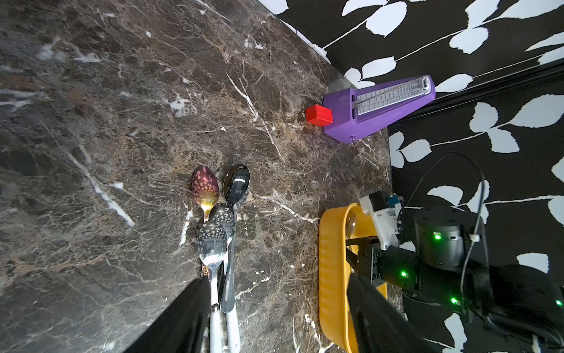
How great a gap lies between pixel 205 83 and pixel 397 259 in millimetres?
383

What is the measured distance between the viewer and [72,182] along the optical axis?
0.180 m

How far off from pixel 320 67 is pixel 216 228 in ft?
1.417

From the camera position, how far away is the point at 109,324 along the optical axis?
0.619ft

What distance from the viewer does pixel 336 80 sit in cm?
54.4

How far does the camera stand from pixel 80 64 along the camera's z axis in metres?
0.192

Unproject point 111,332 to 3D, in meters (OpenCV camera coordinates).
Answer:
(-0.161, 0.137, 0.189)

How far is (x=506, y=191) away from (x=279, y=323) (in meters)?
0.726

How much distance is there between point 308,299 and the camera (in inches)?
14.75

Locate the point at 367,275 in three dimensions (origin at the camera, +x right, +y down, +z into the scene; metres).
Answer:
(0.139, 0.151, 0.340)

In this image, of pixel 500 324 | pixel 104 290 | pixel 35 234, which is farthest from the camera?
pixel 500 324

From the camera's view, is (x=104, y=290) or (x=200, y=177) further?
(x=200, y=177)

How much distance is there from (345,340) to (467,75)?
74.3 cm

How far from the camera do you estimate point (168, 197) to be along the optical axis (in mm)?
235

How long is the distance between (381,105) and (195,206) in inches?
15.04

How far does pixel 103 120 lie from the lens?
7.89 inches

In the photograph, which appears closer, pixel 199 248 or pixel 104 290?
pixel 104 290

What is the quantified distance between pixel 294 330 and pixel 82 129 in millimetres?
384

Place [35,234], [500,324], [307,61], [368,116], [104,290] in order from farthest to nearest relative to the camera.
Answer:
1. [307,61]
2. [368,116]
3. [500,324]
4. [104,290]
5. [35,234]

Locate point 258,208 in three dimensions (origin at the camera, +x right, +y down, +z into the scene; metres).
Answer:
(-0.038, 0.047, 0.322)

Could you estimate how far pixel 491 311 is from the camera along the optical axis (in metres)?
0.243

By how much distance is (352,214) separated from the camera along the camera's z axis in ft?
1.435

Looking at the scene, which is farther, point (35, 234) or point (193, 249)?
point (193, 249)
